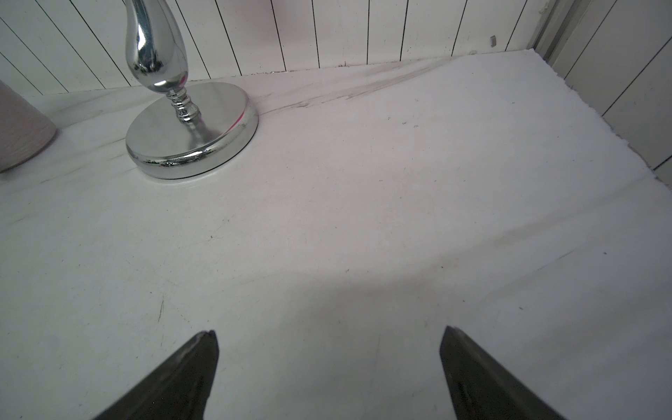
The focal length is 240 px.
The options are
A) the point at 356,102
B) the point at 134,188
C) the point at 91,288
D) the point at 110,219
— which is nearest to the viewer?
the point at 91,288

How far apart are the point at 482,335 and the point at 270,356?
5.09 inches

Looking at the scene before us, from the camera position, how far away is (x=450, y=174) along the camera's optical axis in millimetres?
216

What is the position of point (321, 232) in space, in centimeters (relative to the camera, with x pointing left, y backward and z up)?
(0.4, -19.3, -1.7)

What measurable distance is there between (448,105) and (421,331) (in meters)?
0.241

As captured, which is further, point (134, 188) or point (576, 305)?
point (134, 188)

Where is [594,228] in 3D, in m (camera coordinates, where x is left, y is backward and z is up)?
(-0.198, -0.173, -0.013)

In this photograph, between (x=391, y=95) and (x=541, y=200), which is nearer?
(x=541, y=200)

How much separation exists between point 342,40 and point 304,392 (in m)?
0.378

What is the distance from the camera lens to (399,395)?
5.08 inches

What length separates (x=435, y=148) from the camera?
23.7 cm

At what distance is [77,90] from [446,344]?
2.047 ft

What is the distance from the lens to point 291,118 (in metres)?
0.290

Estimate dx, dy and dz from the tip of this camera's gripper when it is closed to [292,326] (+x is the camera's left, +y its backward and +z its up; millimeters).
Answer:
(23, -59, -21)

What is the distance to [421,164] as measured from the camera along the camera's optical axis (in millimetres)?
227

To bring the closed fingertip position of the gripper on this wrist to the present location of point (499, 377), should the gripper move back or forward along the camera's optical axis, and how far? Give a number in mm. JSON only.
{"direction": "back", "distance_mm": 26}

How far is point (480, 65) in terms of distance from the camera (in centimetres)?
32.1

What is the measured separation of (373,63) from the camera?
0.352 meters

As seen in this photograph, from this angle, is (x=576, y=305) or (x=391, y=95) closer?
(x=576, y=305)

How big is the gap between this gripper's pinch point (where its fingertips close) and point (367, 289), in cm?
7.4

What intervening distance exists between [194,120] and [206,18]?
16.9cm

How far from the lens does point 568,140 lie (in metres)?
0.227

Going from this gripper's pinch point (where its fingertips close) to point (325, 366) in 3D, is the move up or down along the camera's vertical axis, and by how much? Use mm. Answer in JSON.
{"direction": "down", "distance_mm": 36}

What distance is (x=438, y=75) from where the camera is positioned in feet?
1.039

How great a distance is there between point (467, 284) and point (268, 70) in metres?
0.377

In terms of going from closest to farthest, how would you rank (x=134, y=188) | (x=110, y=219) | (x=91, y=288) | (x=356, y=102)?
(x=91, y=288)
(x=110, y=219)
(x=134, y=188)
(x=356, y=102)

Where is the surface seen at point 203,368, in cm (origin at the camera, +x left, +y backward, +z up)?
(4.4, -8.6, -5.4)
